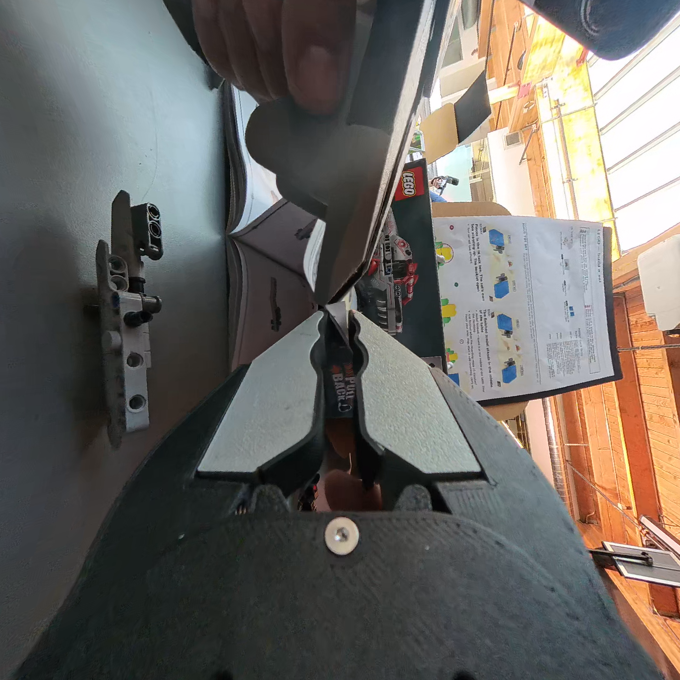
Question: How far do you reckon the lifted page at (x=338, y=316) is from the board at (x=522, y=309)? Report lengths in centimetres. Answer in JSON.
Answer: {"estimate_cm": 43.3}

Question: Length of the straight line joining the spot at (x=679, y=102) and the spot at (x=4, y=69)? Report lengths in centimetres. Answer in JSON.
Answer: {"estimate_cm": 722.0}

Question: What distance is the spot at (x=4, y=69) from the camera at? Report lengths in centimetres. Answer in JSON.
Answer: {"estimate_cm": 10.7}

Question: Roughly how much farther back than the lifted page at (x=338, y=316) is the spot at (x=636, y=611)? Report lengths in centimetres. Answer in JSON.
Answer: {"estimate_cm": 354.3}

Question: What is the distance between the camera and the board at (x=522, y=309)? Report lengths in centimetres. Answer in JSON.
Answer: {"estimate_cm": 45.4}

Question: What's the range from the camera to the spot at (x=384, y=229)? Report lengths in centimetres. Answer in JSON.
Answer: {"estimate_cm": 30.1}

